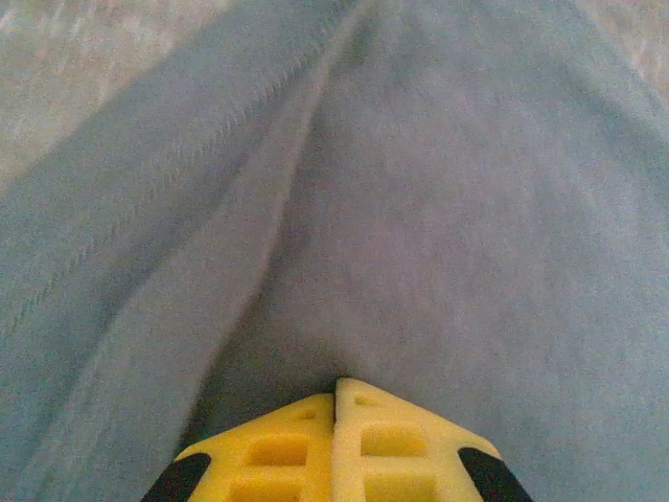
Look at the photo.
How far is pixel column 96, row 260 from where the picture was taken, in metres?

0.088 metres

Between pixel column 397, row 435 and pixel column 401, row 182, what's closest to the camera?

Pixel column 397, row 435

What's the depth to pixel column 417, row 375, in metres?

0.103 metres

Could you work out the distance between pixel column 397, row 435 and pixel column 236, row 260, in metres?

0.050 metres

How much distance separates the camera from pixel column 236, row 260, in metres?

0.094 metres

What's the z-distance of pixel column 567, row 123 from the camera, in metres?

0.113 metres

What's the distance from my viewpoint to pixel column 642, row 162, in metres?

0.118 metres

